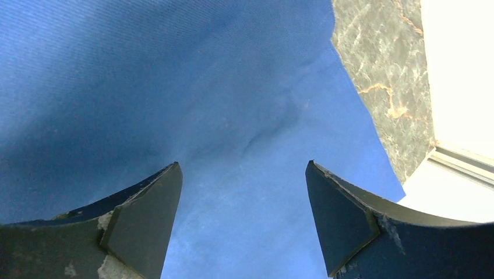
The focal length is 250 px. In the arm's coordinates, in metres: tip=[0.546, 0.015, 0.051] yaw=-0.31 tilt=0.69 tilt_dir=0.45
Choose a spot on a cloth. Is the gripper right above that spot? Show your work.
Cloth: pixel (148, 83)
Where the gripper would land: (217, 145)
Error right in the picture: about -0.039 m
Error up in the picture: about 0.047 m
Picture right, in the arm's axes = (cos(yaw), sin(yaw)) = (cos(-0.31), sin(-0.31)) = (0.952, -0.305)
Picture up, in the arm's axes = (-sin(yaw), cos(yaw)) = (0.305, 0.952)
Move = error right * picture right + error up * picture up = -0.039 * (0.952, -0.305) + 0.047 * (0.305, 0.952) = (-0.023, 0.057) m
Goal = tip + move = (0.546, 0.015) + (-0.023, 0.057) = (0.523, 0.072) m
Distance to move = sqrt((-0.023)^2 + 0.057^2) = 0.061 m
Lined up (within 0.02 m)? 0.061 >= 0.02, so no
